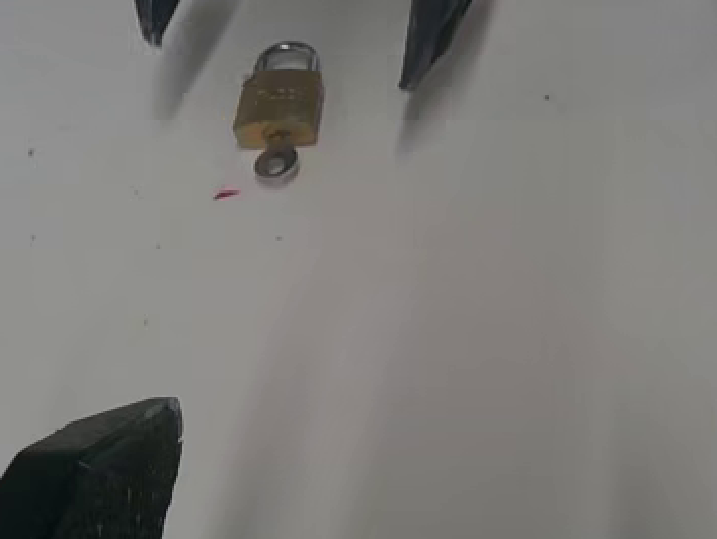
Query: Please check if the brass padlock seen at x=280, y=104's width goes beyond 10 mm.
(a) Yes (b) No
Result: (a)
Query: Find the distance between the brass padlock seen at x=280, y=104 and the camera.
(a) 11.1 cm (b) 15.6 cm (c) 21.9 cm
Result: (c)
